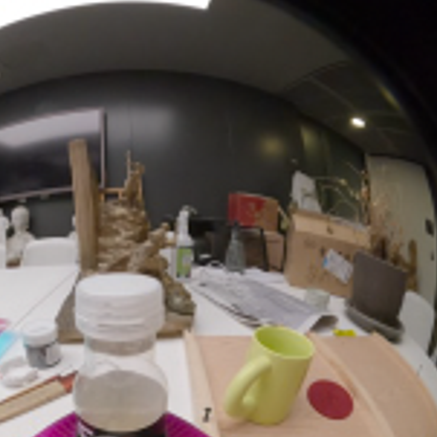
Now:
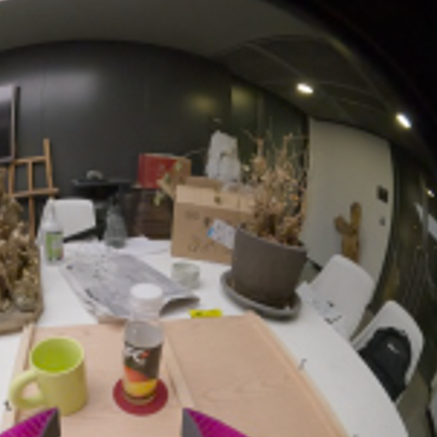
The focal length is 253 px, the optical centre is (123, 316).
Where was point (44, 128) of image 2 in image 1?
[135, 160]
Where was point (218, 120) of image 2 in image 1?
[295, 160]
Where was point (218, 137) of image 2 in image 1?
[299, 177]
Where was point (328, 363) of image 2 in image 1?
[427, 374]
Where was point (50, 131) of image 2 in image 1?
[140, 163]
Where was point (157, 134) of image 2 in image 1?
[243, 174]
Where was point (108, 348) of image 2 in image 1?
hidden
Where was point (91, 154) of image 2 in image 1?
[181, 191]
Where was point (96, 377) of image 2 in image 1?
hidden
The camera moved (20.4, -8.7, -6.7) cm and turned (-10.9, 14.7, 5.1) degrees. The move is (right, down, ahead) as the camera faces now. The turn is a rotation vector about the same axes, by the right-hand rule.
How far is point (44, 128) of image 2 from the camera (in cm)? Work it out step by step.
Same point in image 1: (135, 160)
Lens distortion: too large to triangulate
Depth by eye ≈ 177.4 cm
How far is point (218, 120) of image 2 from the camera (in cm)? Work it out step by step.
Same point in image 1: (295, 160)
Lens distortion: too large to triangulate
Depth by eye ≈ 199.4 cm
